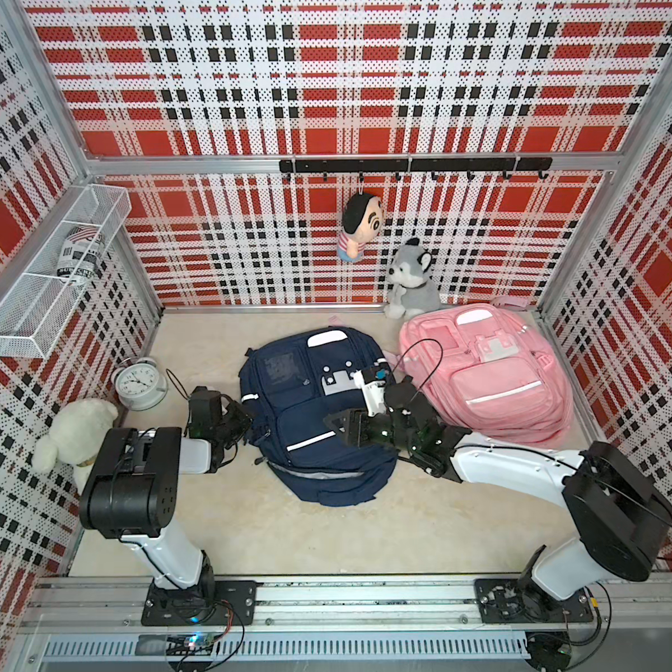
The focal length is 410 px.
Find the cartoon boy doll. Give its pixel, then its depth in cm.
(363, 213), 91.8 cm
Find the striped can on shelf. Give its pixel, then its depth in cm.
(81, 250), 76.5 cm
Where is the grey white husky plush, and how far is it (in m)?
(411, 294), 1.128 m
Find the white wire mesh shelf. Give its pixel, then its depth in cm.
(29, 320), 69.7 cm
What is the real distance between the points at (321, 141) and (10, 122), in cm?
57.4
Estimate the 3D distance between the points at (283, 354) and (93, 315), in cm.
45.9
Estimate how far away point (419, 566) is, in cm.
79.9
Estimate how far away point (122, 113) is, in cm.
84.9
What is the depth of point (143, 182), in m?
0.96
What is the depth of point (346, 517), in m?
0.85
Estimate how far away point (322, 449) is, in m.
0.91
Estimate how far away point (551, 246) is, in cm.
111.8
